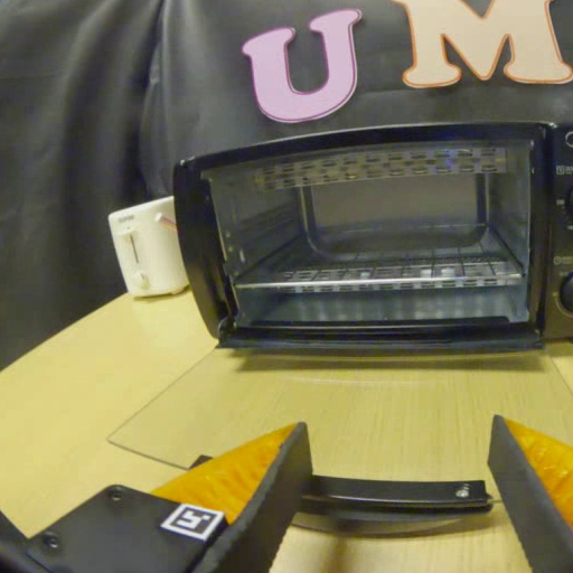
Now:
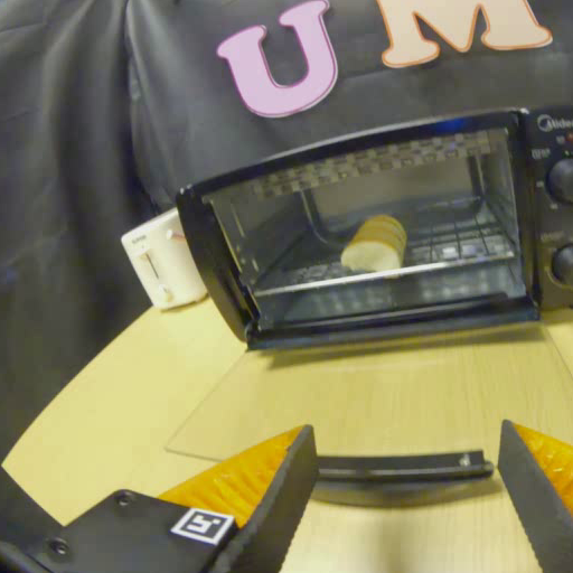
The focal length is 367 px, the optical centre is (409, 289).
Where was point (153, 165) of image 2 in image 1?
[156, 153]
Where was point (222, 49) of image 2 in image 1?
[247, 47]
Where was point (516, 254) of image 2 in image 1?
[522, 278]
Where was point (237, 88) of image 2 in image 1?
[254, 88]
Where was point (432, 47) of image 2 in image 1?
[454, 71]
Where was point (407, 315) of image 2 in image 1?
[398, 329]
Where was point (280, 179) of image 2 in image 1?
[284, 172]
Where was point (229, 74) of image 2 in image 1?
[250, 72]
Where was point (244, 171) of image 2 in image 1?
[252, 150]
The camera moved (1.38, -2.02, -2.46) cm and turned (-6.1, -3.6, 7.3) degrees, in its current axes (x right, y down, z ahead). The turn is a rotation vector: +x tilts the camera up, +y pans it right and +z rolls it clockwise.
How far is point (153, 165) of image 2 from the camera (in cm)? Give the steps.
Same point in image 1: (156, 153)
Lens distortion: too large to triangulate
Depth by eye ≈ 76.0 cm
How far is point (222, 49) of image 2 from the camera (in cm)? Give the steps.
Same point in image 1: (247, 47)
Lens distortion: too large to triangulate
Depth by eye ≈ 59.2 cm
